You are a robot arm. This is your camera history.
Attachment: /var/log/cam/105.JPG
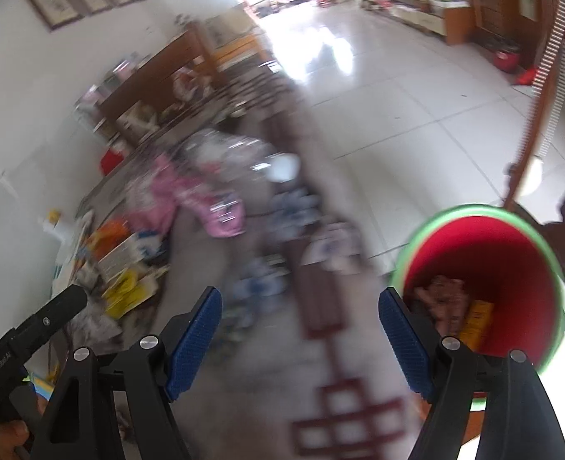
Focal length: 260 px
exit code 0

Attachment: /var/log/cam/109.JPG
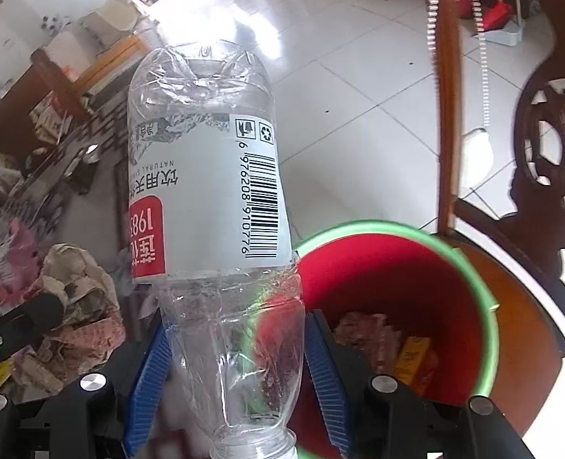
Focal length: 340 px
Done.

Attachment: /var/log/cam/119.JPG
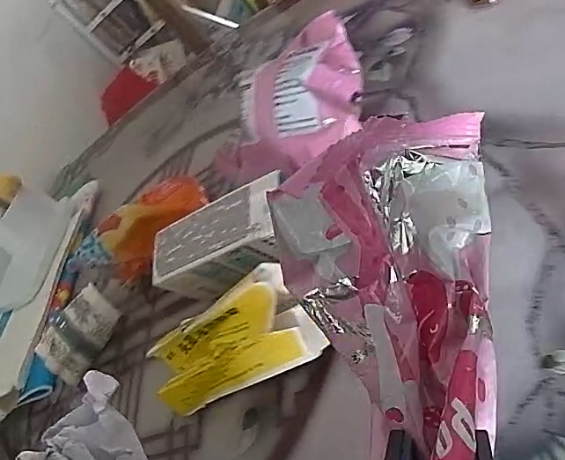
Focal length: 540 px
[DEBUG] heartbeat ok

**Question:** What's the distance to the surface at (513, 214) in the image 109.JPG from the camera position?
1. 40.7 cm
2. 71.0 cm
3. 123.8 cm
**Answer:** 1

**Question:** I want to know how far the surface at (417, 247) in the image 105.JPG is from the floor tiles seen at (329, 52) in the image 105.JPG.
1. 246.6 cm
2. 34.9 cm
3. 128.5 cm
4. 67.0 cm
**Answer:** 1

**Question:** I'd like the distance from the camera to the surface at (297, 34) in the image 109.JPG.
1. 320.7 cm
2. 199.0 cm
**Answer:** 2

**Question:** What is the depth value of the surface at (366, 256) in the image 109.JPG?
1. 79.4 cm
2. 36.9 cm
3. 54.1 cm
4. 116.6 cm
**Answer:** 2

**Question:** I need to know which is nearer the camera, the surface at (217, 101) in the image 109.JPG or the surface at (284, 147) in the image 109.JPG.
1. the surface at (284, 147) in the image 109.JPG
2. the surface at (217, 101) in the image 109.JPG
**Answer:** 2

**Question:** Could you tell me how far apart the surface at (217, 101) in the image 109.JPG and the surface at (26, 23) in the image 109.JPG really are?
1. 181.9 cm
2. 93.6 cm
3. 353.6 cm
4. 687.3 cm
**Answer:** 3

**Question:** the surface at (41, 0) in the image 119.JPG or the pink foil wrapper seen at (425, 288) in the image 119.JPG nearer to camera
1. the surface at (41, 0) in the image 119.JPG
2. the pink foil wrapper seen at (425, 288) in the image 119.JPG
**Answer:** 2

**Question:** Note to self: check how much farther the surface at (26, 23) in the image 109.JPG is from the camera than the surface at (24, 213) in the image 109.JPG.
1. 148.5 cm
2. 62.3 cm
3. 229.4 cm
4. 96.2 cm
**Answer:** 1

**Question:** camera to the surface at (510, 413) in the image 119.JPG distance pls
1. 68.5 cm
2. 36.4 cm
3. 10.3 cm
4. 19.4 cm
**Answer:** 4

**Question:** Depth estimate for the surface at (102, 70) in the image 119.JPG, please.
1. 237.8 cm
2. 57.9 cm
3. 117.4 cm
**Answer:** 3

